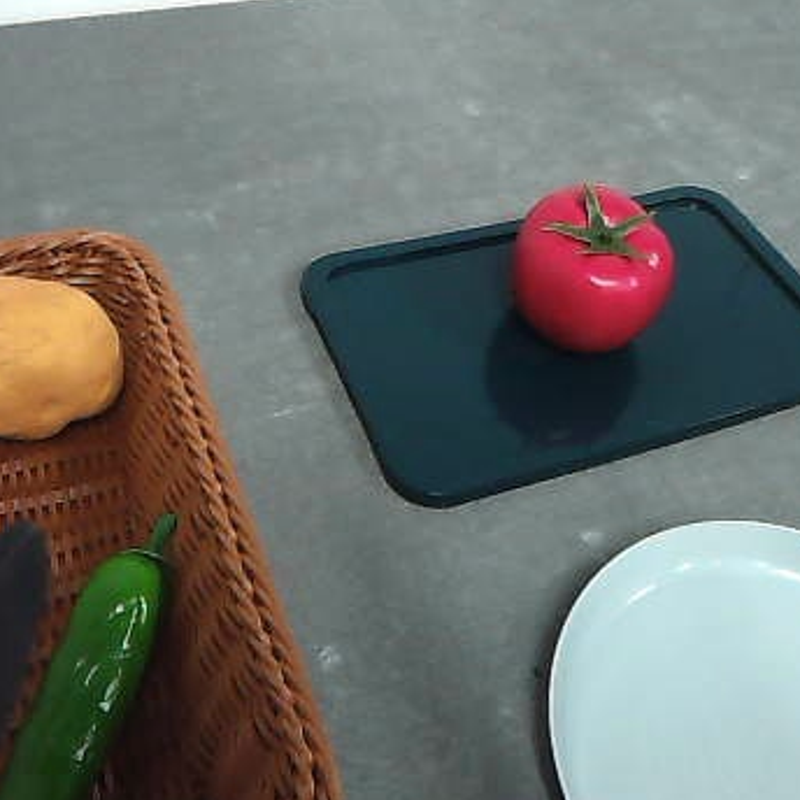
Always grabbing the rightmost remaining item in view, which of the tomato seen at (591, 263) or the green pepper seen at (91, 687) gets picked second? the green pepper
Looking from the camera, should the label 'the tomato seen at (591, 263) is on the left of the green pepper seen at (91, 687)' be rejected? yes
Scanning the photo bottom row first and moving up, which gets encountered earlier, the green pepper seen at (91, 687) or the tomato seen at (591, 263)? the green pepper
